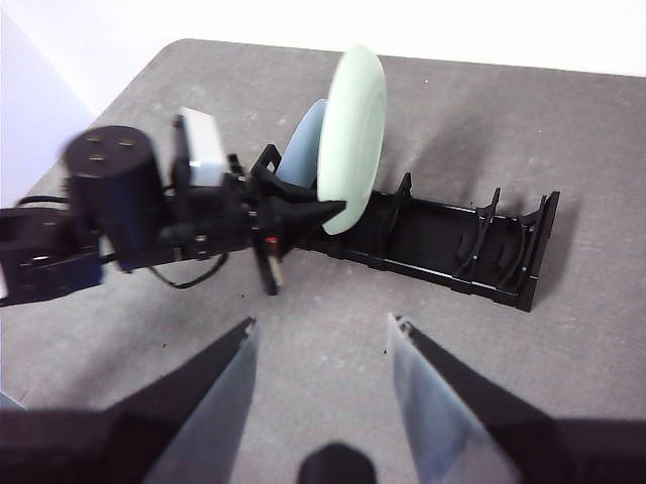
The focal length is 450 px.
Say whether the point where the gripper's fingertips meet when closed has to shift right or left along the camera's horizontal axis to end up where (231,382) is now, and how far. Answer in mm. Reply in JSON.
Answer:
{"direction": "left", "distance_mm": 22}

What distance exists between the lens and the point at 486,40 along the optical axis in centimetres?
73.5

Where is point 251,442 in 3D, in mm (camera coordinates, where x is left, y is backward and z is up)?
(90, -520, -230)

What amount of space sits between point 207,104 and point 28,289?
62.3 cm

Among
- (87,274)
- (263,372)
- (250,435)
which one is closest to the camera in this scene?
(87,274)

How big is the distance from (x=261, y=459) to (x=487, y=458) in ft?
1.610

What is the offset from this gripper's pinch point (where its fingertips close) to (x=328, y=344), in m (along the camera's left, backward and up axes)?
(0.003, -0.430, -0.103)

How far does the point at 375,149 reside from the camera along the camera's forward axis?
1.748 feet

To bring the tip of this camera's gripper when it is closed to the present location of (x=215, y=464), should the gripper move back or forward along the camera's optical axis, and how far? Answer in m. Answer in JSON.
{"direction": "back", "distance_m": 0.040}

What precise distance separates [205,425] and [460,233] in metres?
0.545

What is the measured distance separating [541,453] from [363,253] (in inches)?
21.04

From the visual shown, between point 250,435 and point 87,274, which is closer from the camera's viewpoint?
point 87,274

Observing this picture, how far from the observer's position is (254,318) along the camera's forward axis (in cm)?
60.8

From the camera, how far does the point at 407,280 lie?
0.586m

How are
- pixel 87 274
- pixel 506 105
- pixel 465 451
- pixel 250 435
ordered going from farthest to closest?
pixel 506 105 → pixel 250 435 → pixel 87 274 → pixel 465 451

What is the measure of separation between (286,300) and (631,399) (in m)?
0.400

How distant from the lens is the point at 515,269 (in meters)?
0.523

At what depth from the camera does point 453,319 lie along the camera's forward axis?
542mm

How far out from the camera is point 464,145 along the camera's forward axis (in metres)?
0.684

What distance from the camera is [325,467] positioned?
0.140 m

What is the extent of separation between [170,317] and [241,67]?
0.556 meters

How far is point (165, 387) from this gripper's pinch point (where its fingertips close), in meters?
0.057

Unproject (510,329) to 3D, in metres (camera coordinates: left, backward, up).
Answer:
(-0.204, -0.520, -0.102)

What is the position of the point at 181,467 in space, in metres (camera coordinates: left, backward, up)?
(0.025, -0.076, -0.038)

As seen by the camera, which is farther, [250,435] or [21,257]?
[250,435]

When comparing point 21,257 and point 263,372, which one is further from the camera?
point 263,372

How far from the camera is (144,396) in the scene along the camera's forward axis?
8.3 centimetres
